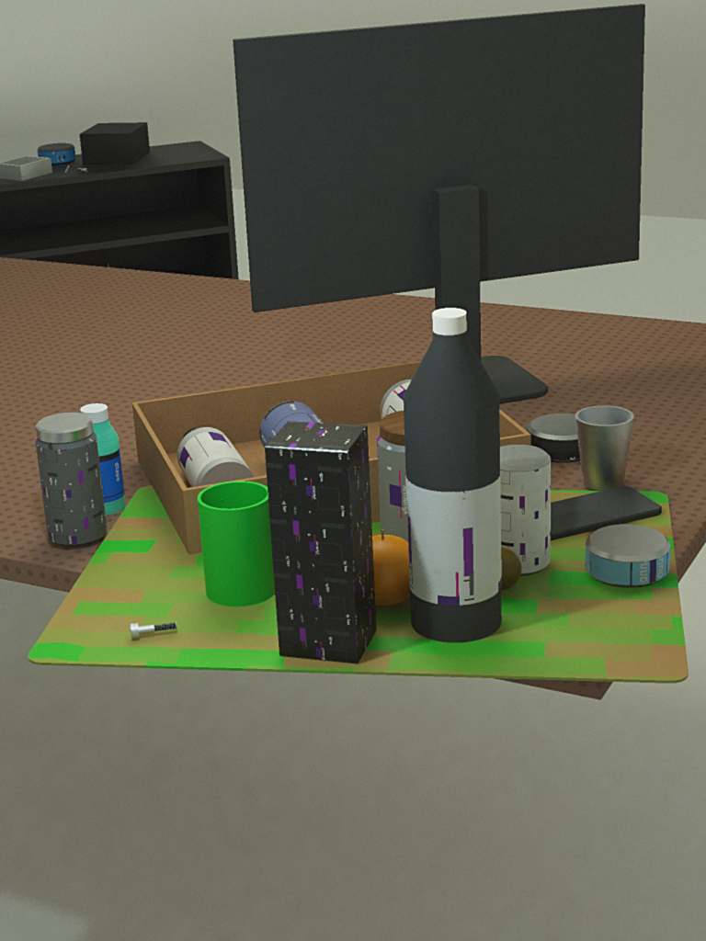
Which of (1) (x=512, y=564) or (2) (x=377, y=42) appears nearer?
(1) (x=512, y=564)

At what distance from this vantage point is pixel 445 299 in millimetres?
2081

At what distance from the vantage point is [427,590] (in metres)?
1.482

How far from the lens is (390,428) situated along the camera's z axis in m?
1.628

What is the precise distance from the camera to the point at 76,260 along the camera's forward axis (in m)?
3.765

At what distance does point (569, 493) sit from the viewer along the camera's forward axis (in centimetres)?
180.7

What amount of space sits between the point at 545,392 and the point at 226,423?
0.443 meters

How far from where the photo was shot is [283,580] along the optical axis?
145.0 cm

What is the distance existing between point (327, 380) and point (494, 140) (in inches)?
15.19

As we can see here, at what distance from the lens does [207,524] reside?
1.560 meters

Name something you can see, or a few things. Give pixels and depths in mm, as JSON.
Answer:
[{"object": "bolt", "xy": [149, 629], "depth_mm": 1526}, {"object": "can", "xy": [627, 555], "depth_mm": 1571}]

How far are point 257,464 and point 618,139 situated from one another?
0.667m

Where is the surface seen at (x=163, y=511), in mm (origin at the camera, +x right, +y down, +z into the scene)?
(-218, 47, 1813)

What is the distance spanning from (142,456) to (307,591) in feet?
1.750

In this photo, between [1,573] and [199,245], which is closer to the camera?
[1,573]

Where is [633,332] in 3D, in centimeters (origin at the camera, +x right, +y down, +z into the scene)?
(42.1, -20.7, 236.5)

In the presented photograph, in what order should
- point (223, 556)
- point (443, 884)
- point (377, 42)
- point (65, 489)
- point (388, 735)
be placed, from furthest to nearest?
point (388, 735), point (443, 884), point (377, 42), point (65, 489), point (223, 556)

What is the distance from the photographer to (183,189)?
3800 mm
